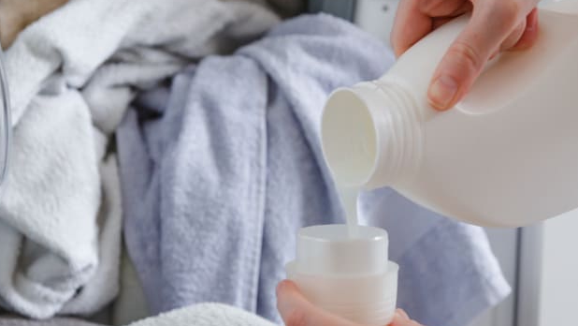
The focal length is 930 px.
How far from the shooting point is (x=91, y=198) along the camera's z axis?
3.14ft

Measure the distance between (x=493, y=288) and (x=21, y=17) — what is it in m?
0.62

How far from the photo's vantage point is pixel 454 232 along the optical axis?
41.2 inches

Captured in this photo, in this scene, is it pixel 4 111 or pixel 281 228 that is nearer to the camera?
pixel 4 111

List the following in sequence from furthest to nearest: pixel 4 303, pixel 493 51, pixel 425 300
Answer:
pixel 425 300 → pixel 4 303 → pixel 493 51

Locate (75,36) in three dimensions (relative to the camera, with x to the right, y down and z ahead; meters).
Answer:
(-0.23, -0.14, 1.01)

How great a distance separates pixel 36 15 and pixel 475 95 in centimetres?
66

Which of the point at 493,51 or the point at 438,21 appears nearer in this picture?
the point at 493,51

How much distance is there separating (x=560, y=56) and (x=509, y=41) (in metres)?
0.04

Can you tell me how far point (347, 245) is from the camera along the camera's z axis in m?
0.52

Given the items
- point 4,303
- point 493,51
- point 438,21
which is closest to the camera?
point 493,51

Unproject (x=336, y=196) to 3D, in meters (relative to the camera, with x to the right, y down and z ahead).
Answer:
(0.05, 0.04, 1.01)

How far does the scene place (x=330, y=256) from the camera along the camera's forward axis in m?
0.52

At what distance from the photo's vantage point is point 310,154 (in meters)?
1.03

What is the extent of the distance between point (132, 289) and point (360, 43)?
0.39m

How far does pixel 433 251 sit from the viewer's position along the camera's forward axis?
3.49 ft

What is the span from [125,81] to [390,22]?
340 millimetres

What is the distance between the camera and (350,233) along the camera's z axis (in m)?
0.55

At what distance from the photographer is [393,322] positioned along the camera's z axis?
0.57 metres

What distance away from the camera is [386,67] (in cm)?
110

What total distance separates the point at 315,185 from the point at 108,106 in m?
0.25

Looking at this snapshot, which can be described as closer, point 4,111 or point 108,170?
point 4,111

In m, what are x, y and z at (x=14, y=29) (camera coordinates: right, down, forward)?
(-0.32, -0.15, 1.07)
